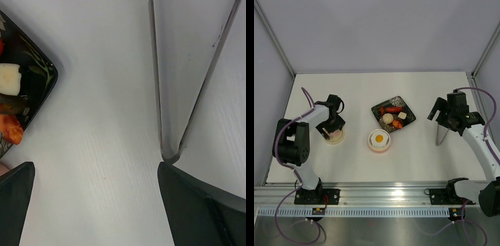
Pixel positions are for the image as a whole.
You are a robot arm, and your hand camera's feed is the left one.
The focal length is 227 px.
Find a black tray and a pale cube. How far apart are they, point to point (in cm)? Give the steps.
Black tray: pixel (39, 60), depth ≈ 30.1 cm
Pale cube: pixel (7, 78), depth ≈ 30.5 cm
Difference across the image ≈ 5.0 cm
Depth difference = 30.5 - 30.1 = 0.4 cm
Total distance = √(difference across the image² + depth difference²) = √(5.0² + 0.4²) = 5.0 cm
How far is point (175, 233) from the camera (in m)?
0.120
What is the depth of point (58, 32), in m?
0.303
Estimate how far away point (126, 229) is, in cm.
33.2
